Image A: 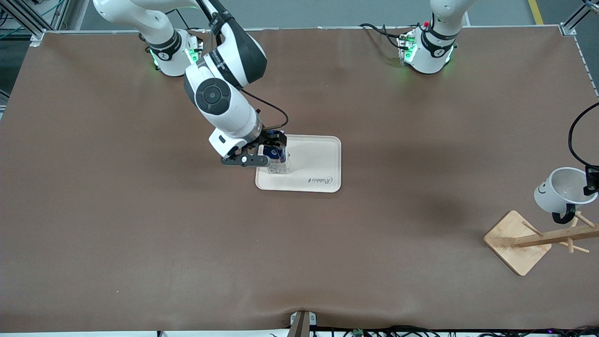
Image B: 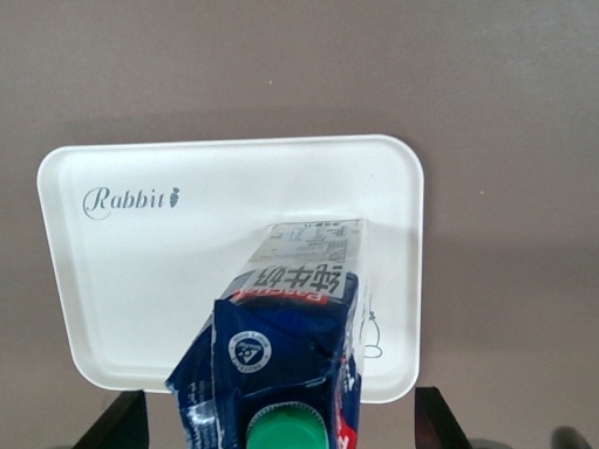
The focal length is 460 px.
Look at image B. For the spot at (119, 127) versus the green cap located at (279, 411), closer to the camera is the green cap located at (279, 411).
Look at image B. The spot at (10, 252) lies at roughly 41.1 centimeters from the camera.
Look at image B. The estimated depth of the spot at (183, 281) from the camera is 38.5 centimeters.
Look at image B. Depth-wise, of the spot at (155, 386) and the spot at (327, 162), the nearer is the spot at (327, 162).
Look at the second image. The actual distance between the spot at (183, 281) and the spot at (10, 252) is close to 16.6 centimeters.
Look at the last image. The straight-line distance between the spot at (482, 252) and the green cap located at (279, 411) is 23.3 centimeters.
